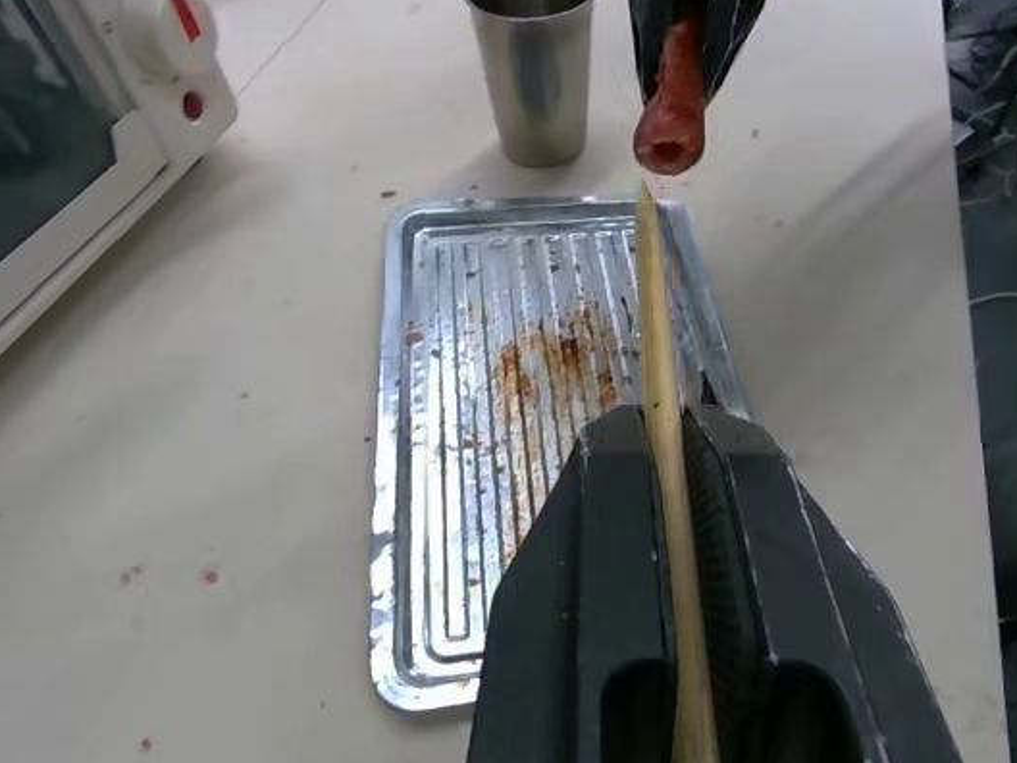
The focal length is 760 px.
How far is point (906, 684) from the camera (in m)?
0.060
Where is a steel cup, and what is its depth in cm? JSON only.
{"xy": [532, 60], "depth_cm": 34.4}
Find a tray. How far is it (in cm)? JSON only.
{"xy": [428, 498], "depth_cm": 26.3}
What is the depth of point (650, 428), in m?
0.092
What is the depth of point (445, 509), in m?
0.260
